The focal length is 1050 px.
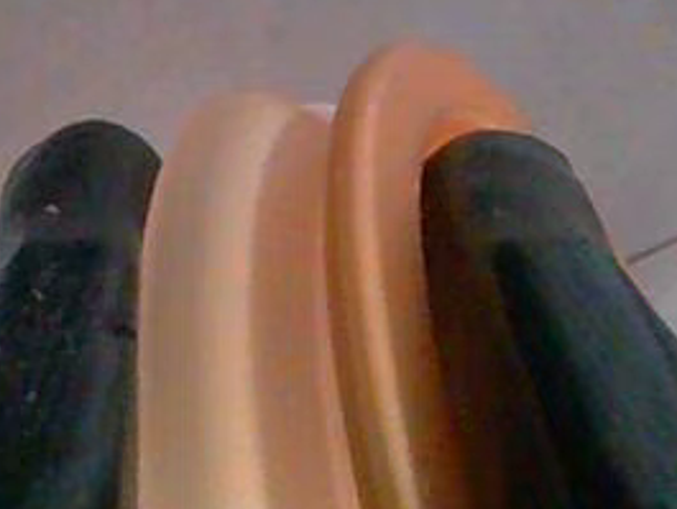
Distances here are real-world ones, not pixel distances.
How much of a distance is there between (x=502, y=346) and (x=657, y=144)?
60.4 cm

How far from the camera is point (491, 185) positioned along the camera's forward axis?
0.266 ft

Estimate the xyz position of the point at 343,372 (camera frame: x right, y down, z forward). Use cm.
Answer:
(0.0, 0.8, 7.7)

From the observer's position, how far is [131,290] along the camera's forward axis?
0.073m

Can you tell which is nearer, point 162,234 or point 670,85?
point 162,234

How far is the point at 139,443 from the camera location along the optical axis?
7.1cm

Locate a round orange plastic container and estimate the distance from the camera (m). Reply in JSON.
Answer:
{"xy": [310, 400], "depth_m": 0.075}

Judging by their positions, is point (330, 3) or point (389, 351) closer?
point (389, 351)

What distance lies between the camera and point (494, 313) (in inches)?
2.83

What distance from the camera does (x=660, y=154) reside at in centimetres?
64.2

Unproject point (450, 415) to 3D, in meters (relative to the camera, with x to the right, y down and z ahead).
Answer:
(0.008, 0.011, 0.076)

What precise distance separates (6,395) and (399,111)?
47 millimetres

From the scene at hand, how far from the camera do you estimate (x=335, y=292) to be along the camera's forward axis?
0.260 feet

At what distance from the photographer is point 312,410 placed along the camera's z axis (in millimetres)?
75

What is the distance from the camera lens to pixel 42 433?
2.36 inches

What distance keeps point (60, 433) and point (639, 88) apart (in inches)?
24.54
